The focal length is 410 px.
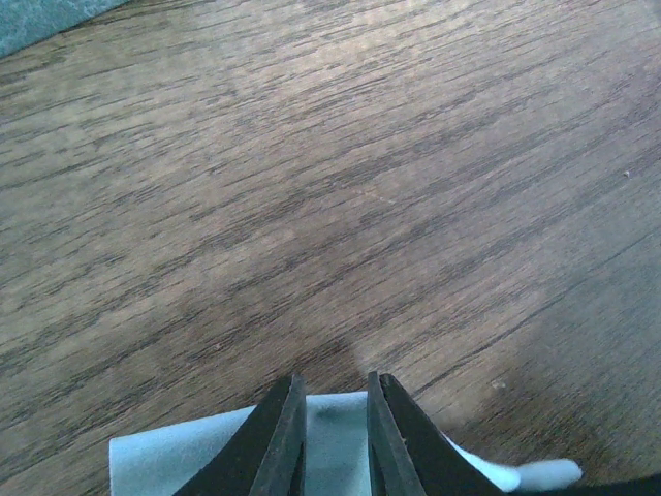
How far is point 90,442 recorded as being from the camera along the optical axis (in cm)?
8.7

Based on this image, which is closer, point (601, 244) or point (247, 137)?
point (247, 137)

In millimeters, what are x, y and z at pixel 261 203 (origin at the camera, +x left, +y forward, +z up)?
(19, 107, 13)

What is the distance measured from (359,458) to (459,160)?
0.293 feet

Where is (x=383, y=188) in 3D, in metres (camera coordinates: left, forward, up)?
(-0.014, 0.117, 0.018)

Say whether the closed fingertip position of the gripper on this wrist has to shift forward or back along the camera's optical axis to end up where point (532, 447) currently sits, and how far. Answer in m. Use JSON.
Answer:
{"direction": "forward", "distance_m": 0.017}

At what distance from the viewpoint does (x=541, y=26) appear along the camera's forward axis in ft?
0.479

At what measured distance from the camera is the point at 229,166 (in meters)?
0.107

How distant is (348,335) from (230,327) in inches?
1.18

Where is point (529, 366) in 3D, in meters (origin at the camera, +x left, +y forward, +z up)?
(-0.057, 0.117, -0.034)

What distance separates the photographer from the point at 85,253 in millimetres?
94

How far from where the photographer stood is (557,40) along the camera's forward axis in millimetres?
147

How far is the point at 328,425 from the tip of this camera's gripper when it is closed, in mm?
9

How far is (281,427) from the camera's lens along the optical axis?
68 millimetres

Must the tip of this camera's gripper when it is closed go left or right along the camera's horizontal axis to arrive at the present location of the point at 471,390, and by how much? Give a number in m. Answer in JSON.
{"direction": "right", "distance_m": 0.037}

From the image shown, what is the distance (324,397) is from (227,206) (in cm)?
5.4

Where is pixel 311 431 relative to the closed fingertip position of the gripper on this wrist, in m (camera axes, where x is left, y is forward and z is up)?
(0.006, 0.002, -0.009)

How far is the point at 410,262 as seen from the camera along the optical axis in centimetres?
11.4

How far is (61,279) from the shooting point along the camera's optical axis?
0.092m

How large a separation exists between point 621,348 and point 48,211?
166mm

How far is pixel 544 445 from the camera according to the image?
0.372ft

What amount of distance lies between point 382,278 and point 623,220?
9.1cm

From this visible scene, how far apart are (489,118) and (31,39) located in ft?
0.423

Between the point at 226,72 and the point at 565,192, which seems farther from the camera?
the point at 565,192
